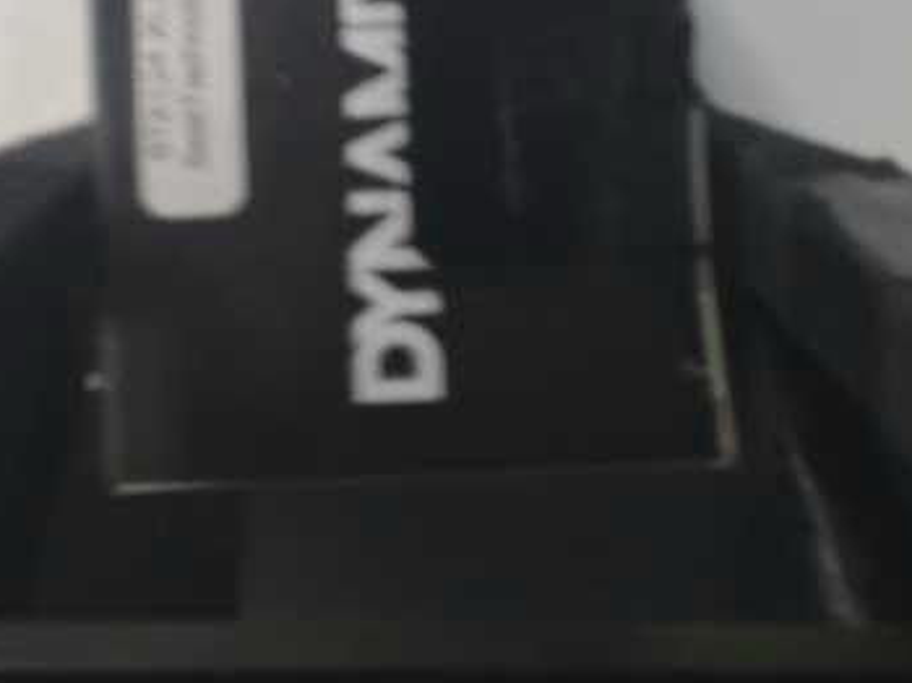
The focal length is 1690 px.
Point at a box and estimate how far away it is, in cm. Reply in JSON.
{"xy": [407, 246], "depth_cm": 13.1}
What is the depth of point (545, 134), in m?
0.131
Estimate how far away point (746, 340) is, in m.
0.134
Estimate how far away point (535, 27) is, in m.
0.131
